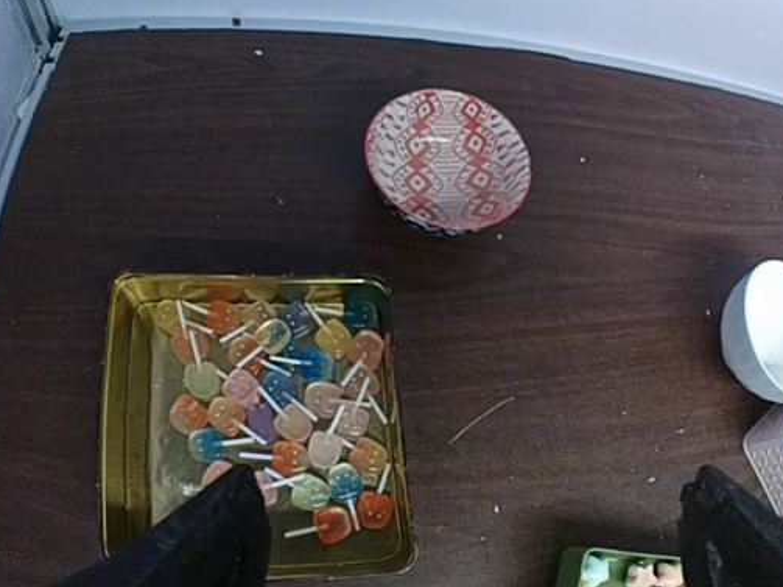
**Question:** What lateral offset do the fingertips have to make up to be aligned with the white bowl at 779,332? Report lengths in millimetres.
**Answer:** Right 273 mm.

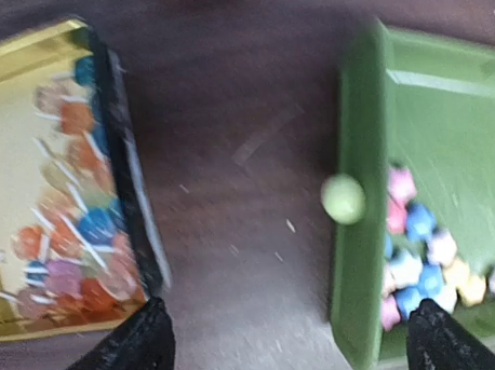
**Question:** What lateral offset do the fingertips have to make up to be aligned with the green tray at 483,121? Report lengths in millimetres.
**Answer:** Right 150 mm.

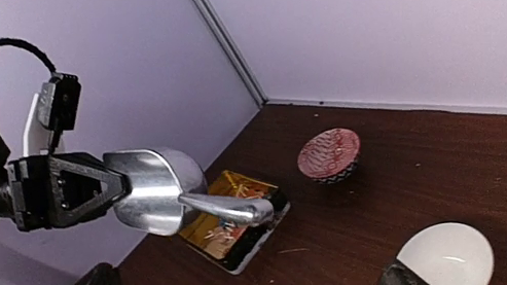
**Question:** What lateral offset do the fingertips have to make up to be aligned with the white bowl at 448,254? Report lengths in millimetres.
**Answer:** Right 253 mm.

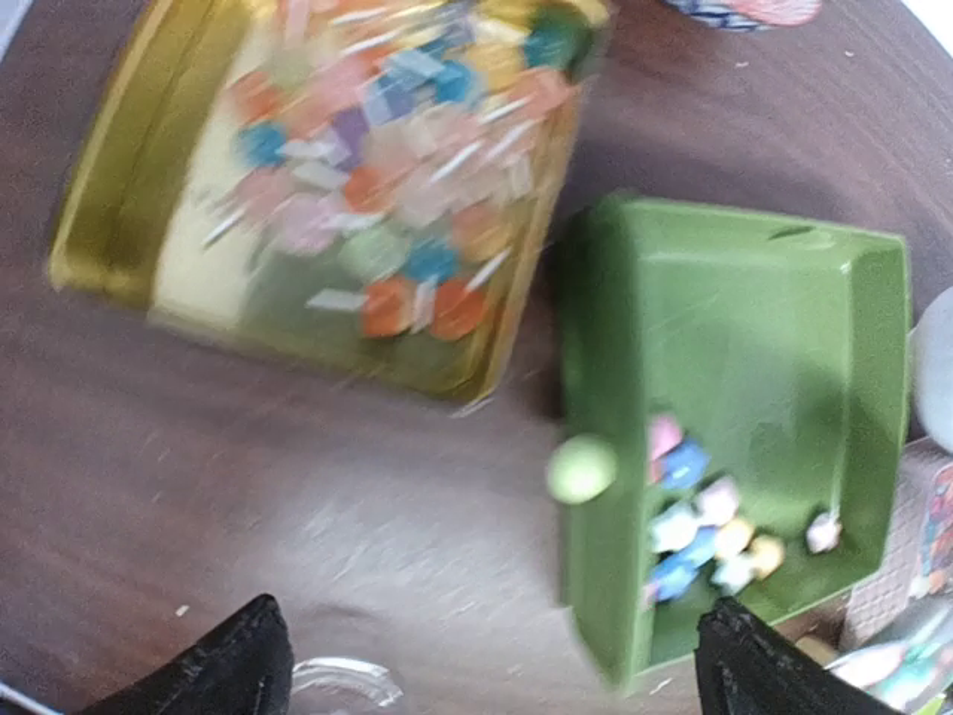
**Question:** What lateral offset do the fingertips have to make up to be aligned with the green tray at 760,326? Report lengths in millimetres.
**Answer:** Right 139 mm.

